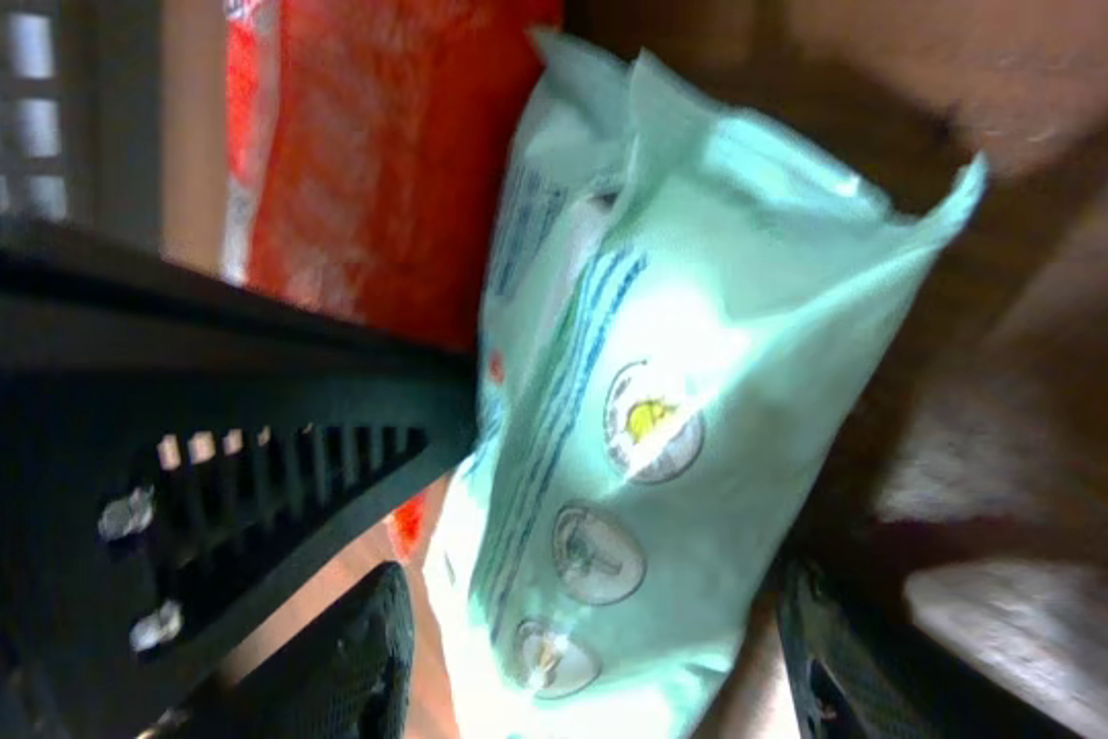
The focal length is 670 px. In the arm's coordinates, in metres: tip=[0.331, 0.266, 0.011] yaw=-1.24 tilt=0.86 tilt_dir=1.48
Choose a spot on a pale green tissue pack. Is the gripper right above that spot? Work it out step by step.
Pale green tissue pack: pixel (669, 411)
Spot straight below the gripper: (579, 611)
Gap right in the image ~ 0.018 m
Gap up in the image ~ 0.032 m
Image right, in the arm's axes = (cos(yaw), sin(yaw)) = (cos(-1.24), sin(-1.24)) = (0.325, -0.946)
Image up, in the arm's axes = (-sin(yaw), cos(yaw)) = (0.946, 0.325)
Move = gap right * image right + gap up * image up = 0.018 * (0.325, -0.946) + 0.032 * (0.946, 0.325) = (0.036, -0.007) m
Goal = tip + move = (0.331, 0.266) + (0.036, -0.007) = (0.367, 0.259) m
Length of the move = sqrt(0.036**2 + (-0.007)**2) = 0.037 m
Lined up (within 0.02 m)? 0.037 >= 0.02, so no
